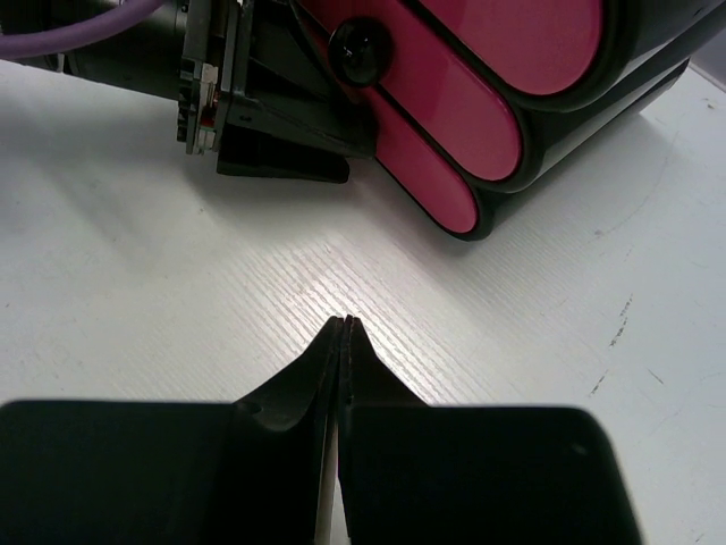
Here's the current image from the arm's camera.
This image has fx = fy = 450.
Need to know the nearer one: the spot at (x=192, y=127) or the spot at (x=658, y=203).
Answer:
the spot at (x=192, y=127)
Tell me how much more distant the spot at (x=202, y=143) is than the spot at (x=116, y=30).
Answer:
56 mm
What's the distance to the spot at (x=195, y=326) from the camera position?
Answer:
250 mm
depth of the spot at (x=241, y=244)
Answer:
269 mm
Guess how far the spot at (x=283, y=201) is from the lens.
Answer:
281 mm
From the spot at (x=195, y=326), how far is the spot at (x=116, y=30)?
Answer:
147 mm
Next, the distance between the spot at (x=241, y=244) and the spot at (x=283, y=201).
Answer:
38 mm
